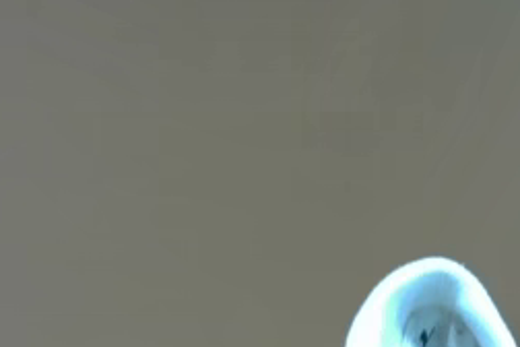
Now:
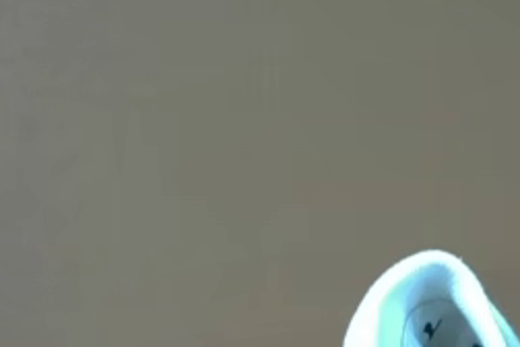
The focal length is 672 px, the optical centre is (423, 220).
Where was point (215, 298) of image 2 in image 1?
out of view
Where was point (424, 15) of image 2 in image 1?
[116, 181]
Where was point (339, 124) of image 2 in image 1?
[12, 281]
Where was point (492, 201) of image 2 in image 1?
out of view
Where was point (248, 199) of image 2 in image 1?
out of view
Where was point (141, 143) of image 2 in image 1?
out of view
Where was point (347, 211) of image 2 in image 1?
out of view
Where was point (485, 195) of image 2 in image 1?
out of view
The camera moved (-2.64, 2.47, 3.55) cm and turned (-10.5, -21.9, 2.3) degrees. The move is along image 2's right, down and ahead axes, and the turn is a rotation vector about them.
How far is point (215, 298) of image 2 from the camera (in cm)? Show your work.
Same point in image 1: out of view, so can't triangulate
Estimated depth ≈ 51.1 cm
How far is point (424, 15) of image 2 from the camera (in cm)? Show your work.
Same point in image 1: (116, 181)
Lens distortion: small
Without the rotation = (116, 181) rotated by (10.5, 21.9, -2.3) degrees = (385, 69)
Parallax in y = 69 - 15 = 54 px
Pixels from centre = 69 - 220 = -151 px
Depth = (focal length × move down - pixels from centre × move ahead) / parallax = (672 × 2.47 - (-151) × 3.55) / 54 = (1659.84 - (-536.05)) / 54 = 2195.89 / 54 = 40.7 cm
